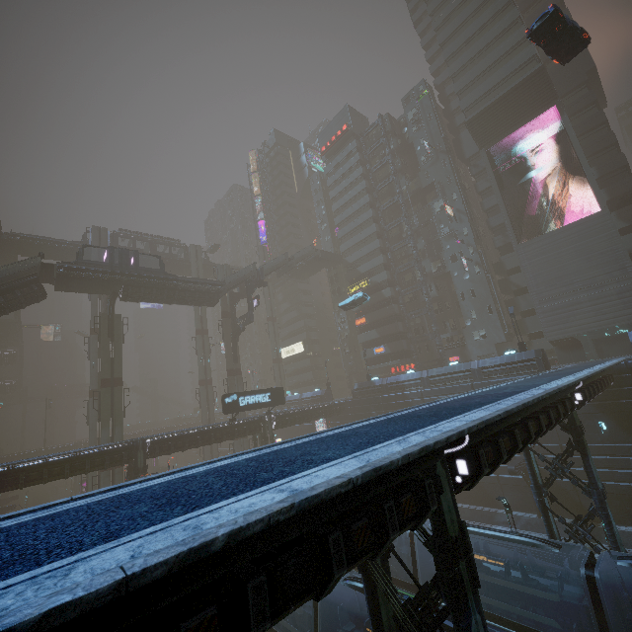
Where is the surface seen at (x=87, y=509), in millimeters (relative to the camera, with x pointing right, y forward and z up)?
(-3482, 4812, -2940)

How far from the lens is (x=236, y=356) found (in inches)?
1869

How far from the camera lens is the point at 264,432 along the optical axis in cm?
3738

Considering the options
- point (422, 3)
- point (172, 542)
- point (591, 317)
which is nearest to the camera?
point (172, 542)

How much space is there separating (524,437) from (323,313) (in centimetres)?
6712

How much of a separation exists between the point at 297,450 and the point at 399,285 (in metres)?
48.5

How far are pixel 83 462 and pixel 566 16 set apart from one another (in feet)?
151

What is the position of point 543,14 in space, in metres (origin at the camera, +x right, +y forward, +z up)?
(13.43, 18.64, 17.80)

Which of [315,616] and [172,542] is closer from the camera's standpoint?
[172,542]

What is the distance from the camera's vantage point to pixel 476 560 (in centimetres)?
1595

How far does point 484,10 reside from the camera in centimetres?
4147

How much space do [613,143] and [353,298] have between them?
3409cm

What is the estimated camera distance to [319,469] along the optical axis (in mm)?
4840

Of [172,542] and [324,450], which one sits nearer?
[172,542]

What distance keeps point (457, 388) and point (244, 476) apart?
3327cm

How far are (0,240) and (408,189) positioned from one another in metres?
61.9

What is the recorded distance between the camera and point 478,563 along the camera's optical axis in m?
15.9

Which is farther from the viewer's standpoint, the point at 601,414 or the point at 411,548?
the point at 601,414

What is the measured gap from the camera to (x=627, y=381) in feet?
79.0

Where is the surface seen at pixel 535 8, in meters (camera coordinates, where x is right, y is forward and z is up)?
(29.57, 42.53, 41.40)

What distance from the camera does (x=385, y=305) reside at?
53.5m

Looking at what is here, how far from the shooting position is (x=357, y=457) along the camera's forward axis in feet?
17.1

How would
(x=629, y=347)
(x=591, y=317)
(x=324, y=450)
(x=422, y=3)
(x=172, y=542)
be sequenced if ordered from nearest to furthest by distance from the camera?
(x=172, y=542)
(x=324, y=450)
(x=629, y=347)
(x=591, y=317)
(x=422, y=3)
